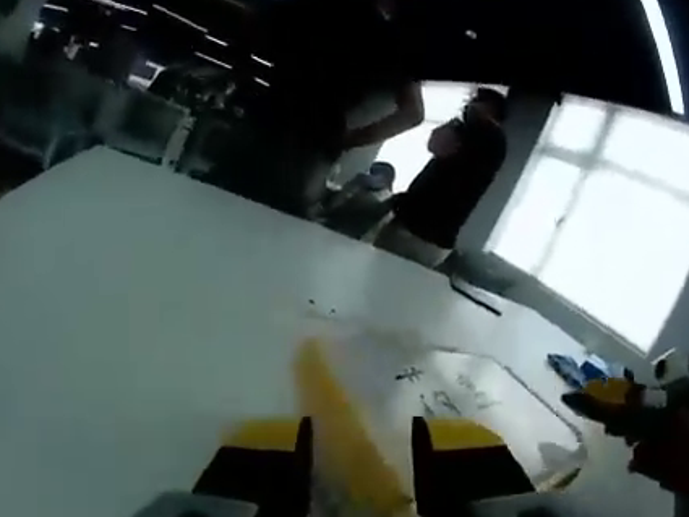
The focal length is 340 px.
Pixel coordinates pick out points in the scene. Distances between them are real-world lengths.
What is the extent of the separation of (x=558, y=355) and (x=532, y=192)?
2.441 m

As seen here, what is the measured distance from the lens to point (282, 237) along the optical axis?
30.03 inches

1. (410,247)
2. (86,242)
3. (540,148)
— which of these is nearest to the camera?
(86,242)

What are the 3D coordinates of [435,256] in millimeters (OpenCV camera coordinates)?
(379, -6, 1401)

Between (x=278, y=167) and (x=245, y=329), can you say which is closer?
(x=245, y=329)

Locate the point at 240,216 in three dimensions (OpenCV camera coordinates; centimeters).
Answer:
(-23.4, -9.4, 74.4)

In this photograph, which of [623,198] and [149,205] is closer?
[149,205]

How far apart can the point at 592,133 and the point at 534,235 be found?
44.77 inches

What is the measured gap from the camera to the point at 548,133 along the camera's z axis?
9.101 feet

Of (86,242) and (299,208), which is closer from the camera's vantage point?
(86,242)

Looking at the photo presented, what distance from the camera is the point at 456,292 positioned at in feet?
3.825

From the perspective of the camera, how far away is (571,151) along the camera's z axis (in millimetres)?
2524

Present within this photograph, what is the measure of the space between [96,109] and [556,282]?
3680mm

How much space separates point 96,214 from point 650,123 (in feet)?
11.126

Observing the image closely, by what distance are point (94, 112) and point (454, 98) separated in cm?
401.2

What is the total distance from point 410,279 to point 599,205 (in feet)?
7.477

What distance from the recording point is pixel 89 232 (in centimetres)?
34.6

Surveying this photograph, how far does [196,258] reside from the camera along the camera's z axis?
45.0 cm

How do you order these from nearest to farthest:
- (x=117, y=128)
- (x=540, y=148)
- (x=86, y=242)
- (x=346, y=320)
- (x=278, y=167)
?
(x=86, y=242) < (x=346, y=320) < (x=278, y=167) < (x=117, y=128) < (x=540, y=148)

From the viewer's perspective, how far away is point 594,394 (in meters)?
0.257

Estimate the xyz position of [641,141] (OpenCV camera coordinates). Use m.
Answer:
(2.428, -0.972, 1.907)

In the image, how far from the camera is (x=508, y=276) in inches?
112.58

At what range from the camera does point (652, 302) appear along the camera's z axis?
5.442ft
